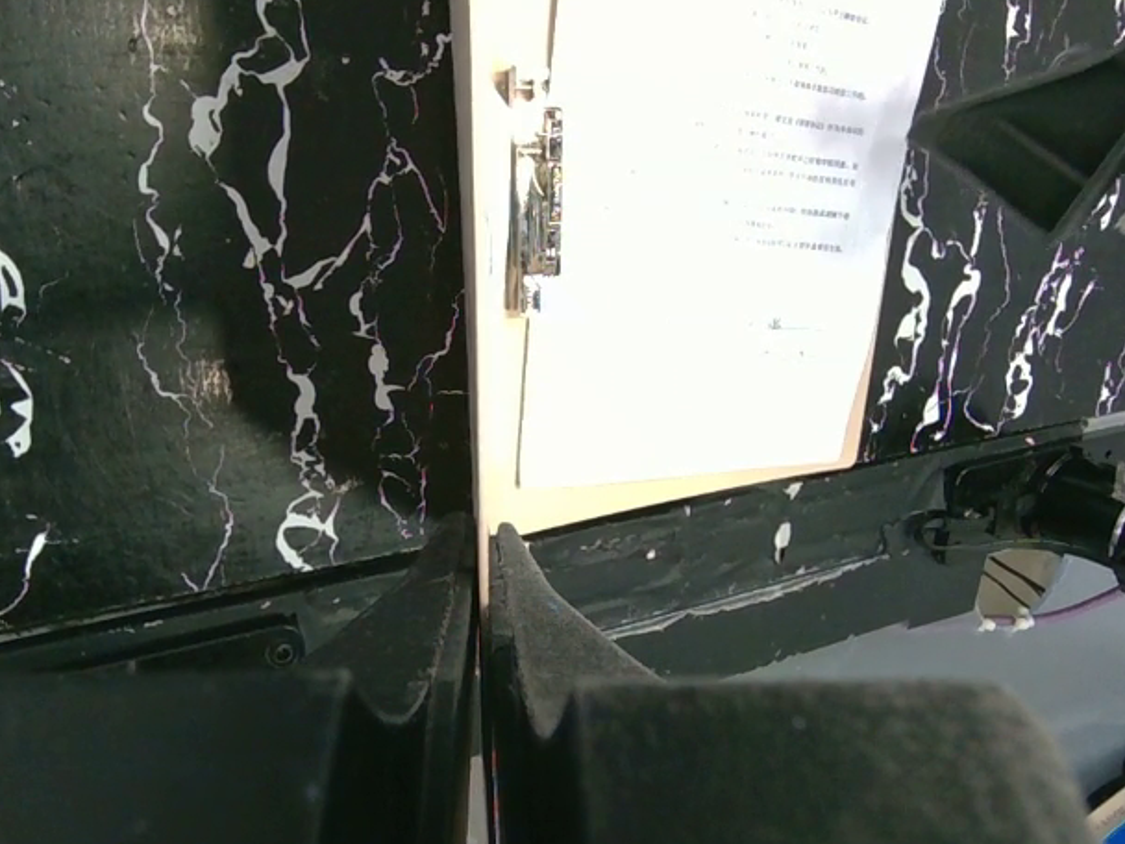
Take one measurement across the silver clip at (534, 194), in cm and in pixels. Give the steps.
True span ≈ 9.6 cm
Opposite edges: (534, 74), (534, 311)
Span in pixels = 311 − 74 = 237 px
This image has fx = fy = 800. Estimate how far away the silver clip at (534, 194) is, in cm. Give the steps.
Distance from the camera = focal length × true span ÷ span in pixels = 800 × 9.6 ÷ 237 = 32.4 cm
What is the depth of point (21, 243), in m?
0.275
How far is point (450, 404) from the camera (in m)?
0.357
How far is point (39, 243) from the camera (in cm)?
27.7
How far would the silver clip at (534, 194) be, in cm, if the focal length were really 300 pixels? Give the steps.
Distance from the camera = focal length × true span ÷ span in pixels = 300 × 9.6 ÷ 237 = 12.2 cm
